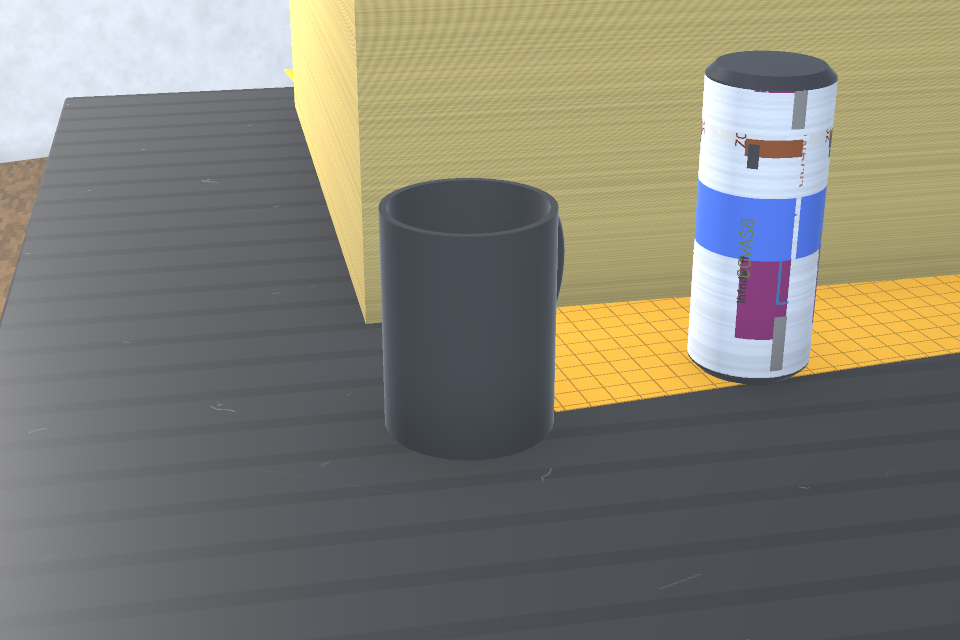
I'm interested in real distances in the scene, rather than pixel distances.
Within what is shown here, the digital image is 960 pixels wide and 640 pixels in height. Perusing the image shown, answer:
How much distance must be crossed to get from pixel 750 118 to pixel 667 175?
11.2cm

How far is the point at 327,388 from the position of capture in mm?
608

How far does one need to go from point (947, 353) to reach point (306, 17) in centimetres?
43.6

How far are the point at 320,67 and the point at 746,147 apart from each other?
0.312m

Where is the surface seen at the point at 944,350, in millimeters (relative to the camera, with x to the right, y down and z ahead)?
(209, 14, 641)

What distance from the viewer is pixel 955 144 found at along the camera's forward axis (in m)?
0.696

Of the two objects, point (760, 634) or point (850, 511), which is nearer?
point (760, 634)

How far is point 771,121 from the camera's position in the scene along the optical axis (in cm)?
55.9

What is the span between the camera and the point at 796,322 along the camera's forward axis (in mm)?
599

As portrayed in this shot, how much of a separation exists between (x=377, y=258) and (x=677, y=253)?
146 millimetres

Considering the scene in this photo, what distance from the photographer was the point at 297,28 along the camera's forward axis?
944 mm

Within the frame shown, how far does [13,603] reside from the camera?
0.463 meters

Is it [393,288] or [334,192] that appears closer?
[393,288]

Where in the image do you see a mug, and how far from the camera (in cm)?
(469, 315), 52.5 cm

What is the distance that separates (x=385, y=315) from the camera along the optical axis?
0.549m

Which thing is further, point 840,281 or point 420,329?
point 840,281

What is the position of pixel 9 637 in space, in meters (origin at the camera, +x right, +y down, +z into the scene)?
(-0.148, 0.100, 0.446)

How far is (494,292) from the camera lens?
52.2cm
